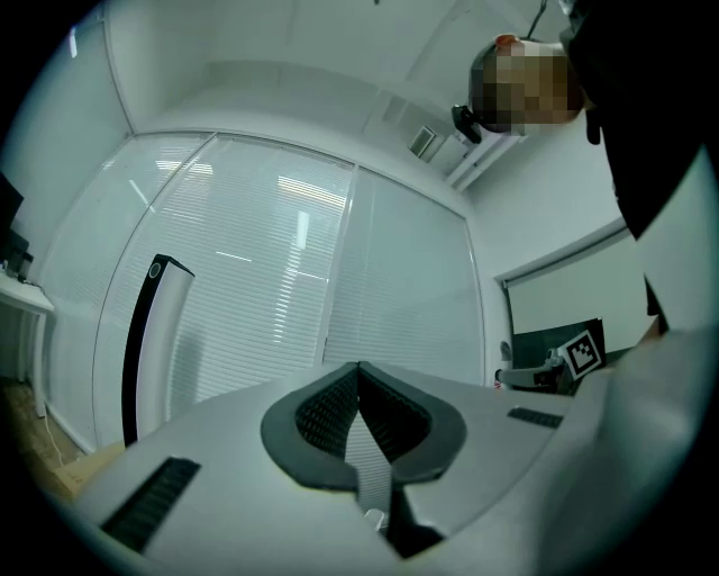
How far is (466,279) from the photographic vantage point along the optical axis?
44.83 inches

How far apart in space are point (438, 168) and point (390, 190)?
0.953 m

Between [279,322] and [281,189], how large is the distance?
702 millimetres

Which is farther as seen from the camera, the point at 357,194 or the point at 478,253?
the point at 478,253

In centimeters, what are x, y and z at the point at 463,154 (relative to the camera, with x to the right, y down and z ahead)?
(106.8, -134.0, 130.7)

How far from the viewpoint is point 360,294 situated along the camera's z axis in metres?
0.810

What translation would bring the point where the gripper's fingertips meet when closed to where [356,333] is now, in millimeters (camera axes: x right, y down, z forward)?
(-17, 163, 641)

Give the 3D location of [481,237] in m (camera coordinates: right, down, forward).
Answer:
(1.193, -0.466, 1.407)

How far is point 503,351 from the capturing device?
25.3 cm

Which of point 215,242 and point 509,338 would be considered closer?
point 215,242

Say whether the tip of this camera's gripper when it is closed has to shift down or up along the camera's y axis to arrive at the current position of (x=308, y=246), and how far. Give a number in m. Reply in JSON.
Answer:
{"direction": "up", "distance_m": 0.238}

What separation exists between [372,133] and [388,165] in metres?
0.530

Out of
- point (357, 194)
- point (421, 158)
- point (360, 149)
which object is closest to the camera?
point (357, 194)

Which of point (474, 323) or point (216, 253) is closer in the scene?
point (216, 253)

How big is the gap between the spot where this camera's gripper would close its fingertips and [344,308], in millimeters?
656

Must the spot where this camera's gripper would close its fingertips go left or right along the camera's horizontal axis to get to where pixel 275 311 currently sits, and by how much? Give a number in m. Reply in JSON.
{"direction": "left", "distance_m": 0.344}

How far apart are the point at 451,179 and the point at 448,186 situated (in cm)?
7.4

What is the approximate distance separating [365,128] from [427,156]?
0.693 m

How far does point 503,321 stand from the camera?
3.725ft

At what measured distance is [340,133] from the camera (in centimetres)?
114.0

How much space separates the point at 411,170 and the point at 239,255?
1.503 metres

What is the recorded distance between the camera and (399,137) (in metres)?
1.486

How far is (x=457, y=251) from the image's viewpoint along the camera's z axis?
3.928 feet

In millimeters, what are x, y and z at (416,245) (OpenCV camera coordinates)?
(370, -258, 1044)

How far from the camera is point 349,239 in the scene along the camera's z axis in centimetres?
87.6

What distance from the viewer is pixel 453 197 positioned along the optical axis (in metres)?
1.438

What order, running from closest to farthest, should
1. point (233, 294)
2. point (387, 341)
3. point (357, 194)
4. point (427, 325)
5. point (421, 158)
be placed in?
1. point (233, 294)
2. point (387, 341)
3. point (427, 325)
4. point (357, 194)
5. point (421, 158)
